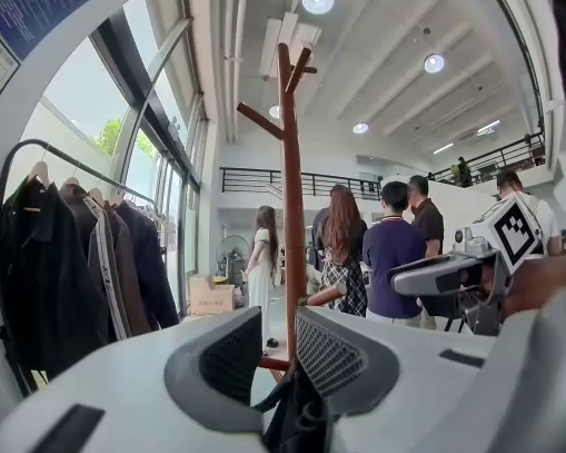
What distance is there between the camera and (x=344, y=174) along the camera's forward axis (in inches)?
212.49

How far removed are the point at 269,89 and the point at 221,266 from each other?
476.5cm

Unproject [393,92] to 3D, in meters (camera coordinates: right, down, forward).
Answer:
(3.255, -3.904, 3.665)

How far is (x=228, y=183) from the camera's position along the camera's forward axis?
489.8cm

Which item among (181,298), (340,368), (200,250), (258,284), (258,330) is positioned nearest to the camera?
(340,368)

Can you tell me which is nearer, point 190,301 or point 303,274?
point 303,274

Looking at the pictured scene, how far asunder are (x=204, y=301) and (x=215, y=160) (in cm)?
331.4

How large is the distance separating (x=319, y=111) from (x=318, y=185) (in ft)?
8.378

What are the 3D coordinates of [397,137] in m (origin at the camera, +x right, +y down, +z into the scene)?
(4.739, -3.661, 5.735)

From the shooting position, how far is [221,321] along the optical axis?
79 millimetres

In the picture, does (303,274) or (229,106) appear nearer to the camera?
(303,274)

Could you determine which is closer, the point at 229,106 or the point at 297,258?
the point at 297,258

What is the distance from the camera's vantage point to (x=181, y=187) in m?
2.537

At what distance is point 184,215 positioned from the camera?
2561 mm

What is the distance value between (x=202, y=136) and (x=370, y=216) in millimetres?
5822

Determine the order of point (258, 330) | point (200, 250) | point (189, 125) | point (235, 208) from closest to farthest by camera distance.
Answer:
point (258, 330), point (189, 125), point (200, 250), point (235, 208)

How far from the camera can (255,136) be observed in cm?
507.8

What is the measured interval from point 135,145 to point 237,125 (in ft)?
12.995

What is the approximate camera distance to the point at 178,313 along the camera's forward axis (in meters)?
2.237

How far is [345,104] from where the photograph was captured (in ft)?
14.533

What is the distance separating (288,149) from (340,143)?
20.413 ft

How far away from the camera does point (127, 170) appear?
1032mm

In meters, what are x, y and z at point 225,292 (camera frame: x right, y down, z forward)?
(-0.941, 1.078, 2.555)
